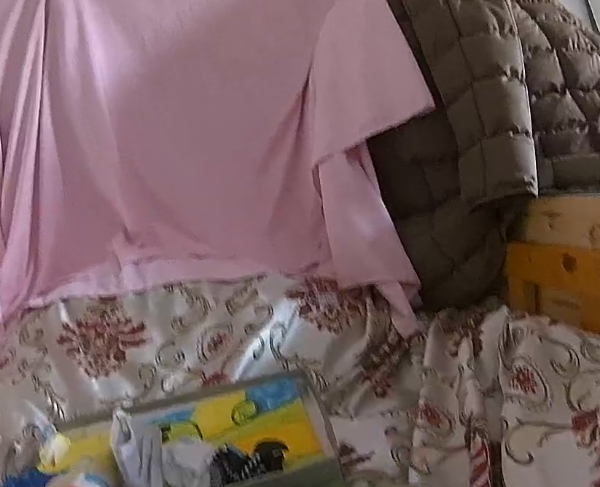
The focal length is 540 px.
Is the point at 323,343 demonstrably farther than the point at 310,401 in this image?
Yes

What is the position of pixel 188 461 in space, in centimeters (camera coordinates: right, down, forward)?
(-10.6, 20.7, 48.0)

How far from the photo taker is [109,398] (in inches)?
27.55

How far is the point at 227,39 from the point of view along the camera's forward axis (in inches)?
48.42

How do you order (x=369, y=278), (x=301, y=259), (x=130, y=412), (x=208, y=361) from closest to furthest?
1. (x=130, y=412)
2. (x=208, y=361)
3. (x=369, y=278)
4. (x=301, y=259)

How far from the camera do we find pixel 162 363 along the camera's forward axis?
762 millimetres

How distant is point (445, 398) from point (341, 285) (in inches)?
13.12

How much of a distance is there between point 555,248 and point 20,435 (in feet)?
2.548

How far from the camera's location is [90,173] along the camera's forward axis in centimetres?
114.4

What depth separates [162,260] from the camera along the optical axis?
38.34 inches

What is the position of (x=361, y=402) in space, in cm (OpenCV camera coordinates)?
(8.8, 21.7, 72.4)

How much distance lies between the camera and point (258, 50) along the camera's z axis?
1230mm

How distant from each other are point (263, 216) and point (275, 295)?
38.1 centimetres

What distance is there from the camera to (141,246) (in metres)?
1.077

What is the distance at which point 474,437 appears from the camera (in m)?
0.466

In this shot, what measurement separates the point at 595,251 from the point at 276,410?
18.01 inches

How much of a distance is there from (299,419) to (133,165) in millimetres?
778

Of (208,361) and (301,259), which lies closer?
(208,361)

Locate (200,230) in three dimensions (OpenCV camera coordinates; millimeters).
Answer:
(-217, -31, 1178)

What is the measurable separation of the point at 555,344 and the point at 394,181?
45.9 cm

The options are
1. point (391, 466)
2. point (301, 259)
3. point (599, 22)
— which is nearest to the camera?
point (391, 466)

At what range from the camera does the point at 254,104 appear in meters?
1.217

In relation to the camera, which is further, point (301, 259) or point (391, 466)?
point (301, 259)
